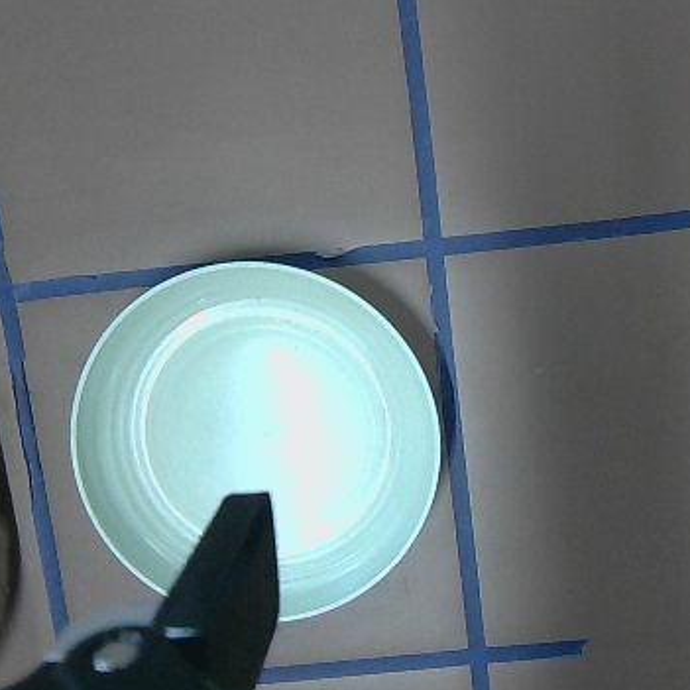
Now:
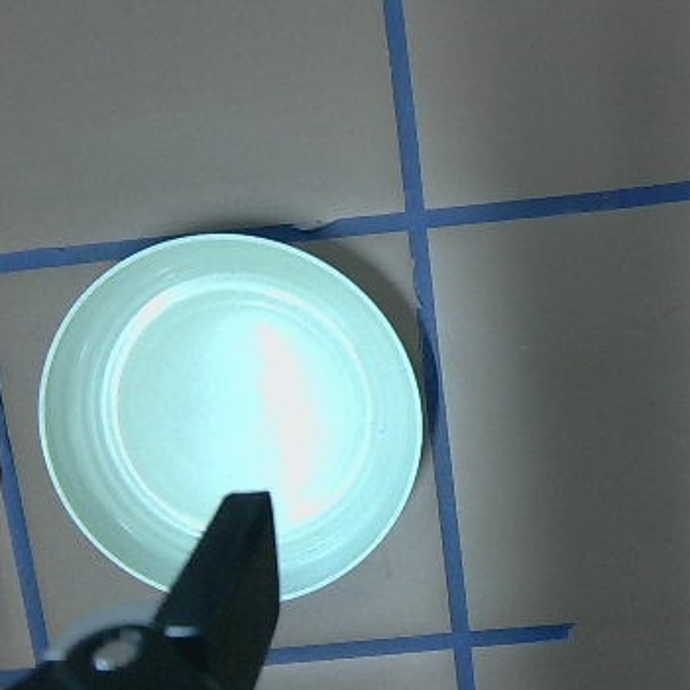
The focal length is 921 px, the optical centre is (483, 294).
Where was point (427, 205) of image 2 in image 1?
[444, 233]
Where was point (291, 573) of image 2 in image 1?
[315, 589]
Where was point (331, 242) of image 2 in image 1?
[352, 269]
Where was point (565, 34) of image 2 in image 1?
[576, 69]
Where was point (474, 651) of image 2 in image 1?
[490, 667]
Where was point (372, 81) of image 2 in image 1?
[391, 115]
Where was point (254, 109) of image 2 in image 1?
[278, 142]
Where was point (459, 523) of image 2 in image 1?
[475, 541]
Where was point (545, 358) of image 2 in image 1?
[558, 380]
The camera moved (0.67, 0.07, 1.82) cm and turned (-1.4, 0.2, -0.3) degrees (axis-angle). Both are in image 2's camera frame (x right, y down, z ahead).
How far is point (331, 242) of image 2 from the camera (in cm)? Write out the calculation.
In image 1: (352, 269)
Lens distortion: small
Corrected for the turn = (352, 269) rotated by (1.4, -0.2, 0.3) degrees = (349, 246)
Disparity in x = 349 - 331 = 18 px
Pixels from centre = 349 - 483 = -134 px
Depth = (focal length × move right - pixels from centre × move ahead) / disparity = (921 × 0.67 - (-134) × 1.82) / 18 = (617.07 - (-243.88)) / 18 = 860.95 / 18 = 47.8 cm
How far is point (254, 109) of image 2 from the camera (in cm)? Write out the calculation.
In image 1: (278, 142)
Lens distortion: small
Corrected for the turn = (278, 142) rotated by (1.4, -0.2, 0.3) degrees = (275, 118)
Disparity in x = 275 - 254 = 21 px
Pixels from centre = 275 - 483 = -208 px
Depth = (focal length × move right - pixels from centre × move ahead) / disparity = (921 × 0.67 - (-208) × 1.82) / 21 = (617.07 - (-378.56)) / 21 = 995.63 / 21 = 47.4 cm
